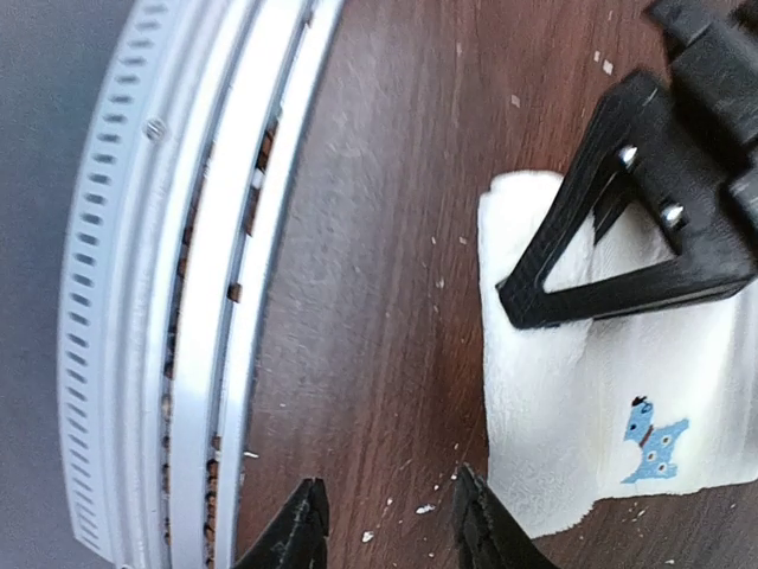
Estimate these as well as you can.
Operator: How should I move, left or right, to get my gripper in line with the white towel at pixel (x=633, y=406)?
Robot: Right
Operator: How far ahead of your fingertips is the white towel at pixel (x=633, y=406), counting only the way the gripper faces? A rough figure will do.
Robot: 0.05 meters
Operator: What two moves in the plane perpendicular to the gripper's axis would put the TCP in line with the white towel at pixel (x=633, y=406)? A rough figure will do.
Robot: Right 0.11 meters, then down 0.02 meters
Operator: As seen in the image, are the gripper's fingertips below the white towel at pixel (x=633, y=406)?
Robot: Yes
